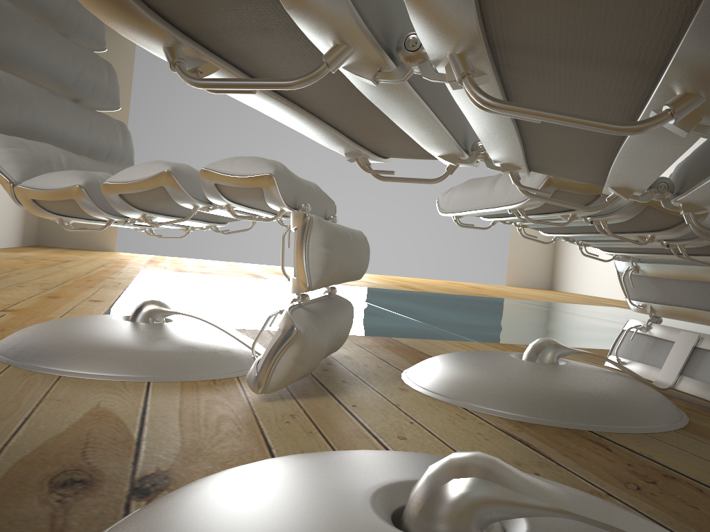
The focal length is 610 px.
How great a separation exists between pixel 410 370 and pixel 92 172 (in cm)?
72

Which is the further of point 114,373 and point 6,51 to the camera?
point 6,51

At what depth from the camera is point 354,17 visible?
0.88ft

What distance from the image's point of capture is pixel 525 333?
7.63ft

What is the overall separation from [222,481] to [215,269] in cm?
436

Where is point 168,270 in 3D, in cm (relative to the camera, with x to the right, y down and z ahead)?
(-124, 15, 409)

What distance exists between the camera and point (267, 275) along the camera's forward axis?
469cm

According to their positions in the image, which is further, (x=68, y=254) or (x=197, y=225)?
(x=68, y=254)

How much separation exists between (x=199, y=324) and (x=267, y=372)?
42 cm

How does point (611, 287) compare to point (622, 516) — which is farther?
point (611, 287)

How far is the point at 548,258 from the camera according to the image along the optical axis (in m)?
7.81

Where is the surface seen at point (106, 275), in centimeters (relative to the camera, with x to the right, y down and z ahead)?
(-128, 14, 317)

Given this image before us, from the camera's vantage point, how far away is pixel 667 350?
1361 mm

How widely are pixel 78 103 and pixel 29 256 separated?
10.1ft

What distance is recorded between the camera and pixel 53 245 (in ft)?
20.2

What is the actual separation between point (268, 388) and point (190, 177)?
38 cm

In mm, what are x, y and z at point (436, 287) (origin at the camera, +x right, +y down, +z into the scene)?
(708, 350, 5344)

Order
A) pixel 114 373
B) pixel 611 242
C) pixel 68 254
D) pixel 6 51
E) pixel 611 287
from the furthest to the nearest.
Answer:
1. pixel 611 287
2. pixel 68 254
3. pixel 611 242
4. pixel 6 51
5. pixel 114 373

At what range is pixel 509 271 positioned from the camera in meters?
7.65

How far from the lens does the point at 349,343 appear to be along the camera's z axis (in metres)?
1.65

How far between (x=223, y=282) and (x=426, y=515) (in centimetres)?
317

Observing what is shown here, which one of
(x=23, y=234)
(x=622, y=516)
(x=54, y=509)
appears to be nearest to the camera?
(x=622, y=516)

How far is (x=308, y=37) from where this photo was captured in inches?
11.6
